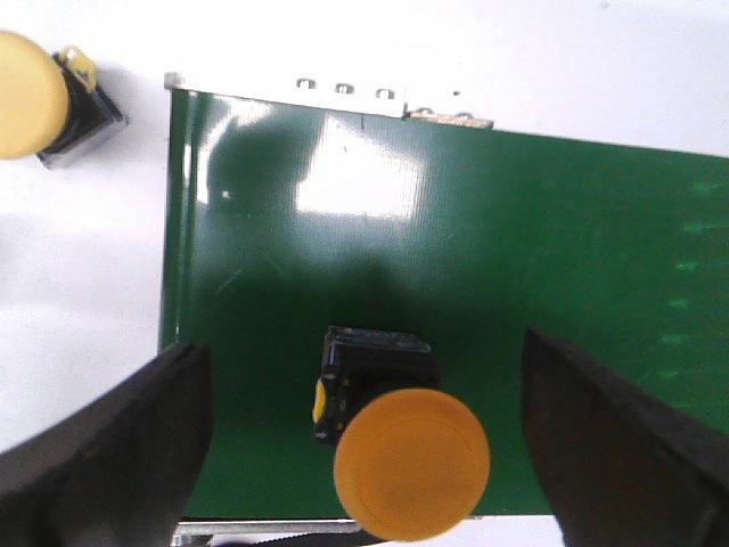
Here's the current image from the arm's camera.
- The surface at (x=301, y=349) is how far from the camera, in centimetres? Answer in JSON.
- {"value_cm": 20.2}
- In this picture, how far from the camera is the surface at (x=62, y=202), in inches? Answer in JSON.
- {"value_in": 9.7}
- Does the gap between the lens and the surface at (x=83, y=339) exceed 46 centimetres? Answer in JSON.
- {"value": false}
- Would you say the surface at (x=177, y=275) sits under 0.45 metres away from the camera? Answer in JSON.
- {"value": true}
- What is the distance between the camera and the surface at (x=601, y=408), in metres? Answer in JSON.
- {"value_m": 0.089}
